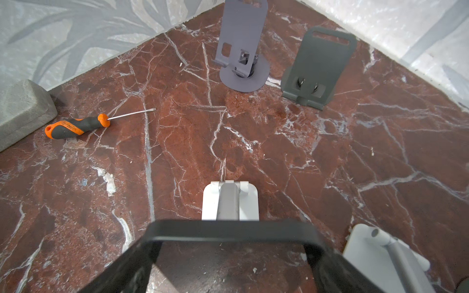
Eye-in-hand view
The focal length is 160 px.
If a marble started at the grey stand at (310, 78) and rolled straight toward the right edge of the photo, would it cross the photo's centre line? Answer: no
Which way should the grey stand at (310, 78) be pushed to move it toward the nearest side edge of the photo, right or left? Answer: right
